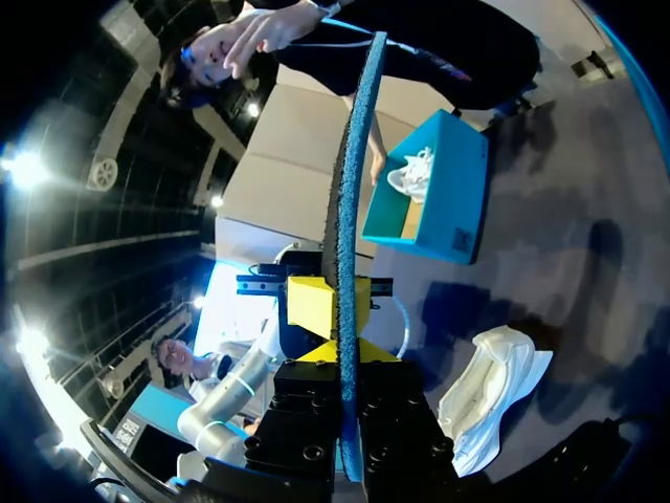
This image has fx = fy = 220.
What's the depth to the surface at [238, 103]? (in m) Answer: 3.84
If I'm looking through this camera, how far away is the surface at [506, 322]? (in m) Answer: 0.27
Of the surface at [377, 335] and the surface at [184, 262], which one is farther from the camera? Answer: surface at [184, 262]
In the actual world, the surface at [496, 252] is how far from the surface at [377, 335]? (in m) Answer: 0.51
